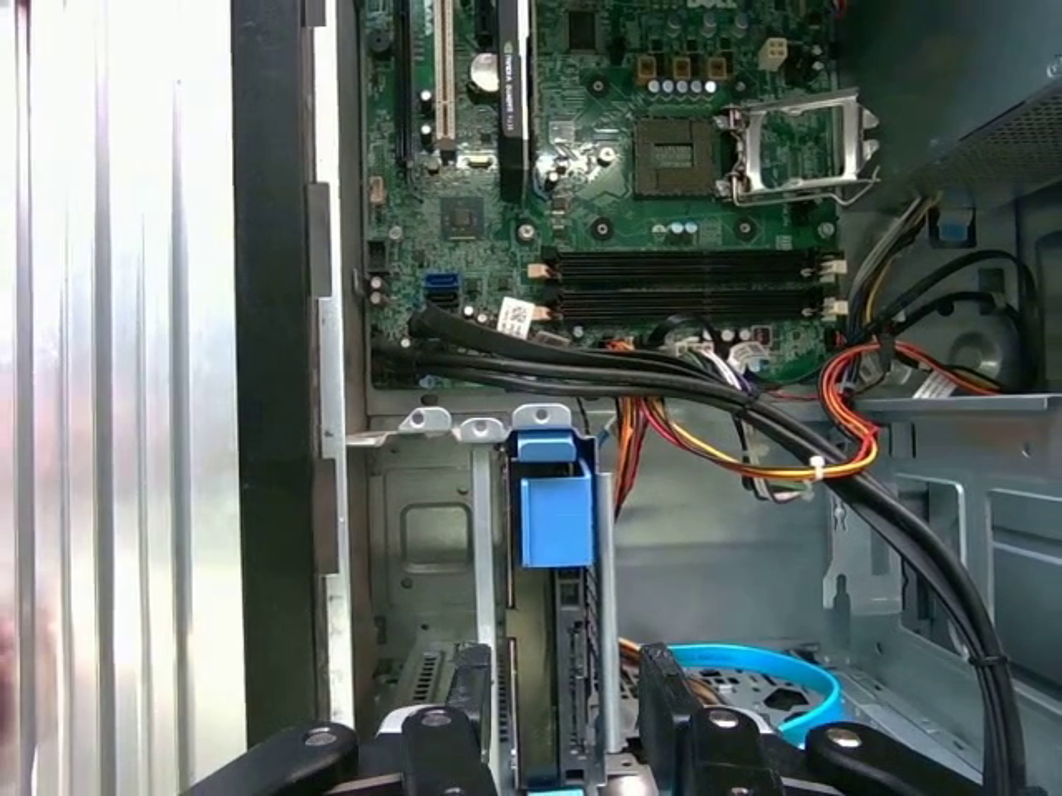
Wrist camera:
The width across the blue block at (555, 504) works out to 2.1 cm.
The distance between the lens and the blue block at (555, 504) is 19.4 cm.
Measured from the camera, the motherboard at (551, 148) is 33.8 cm away.
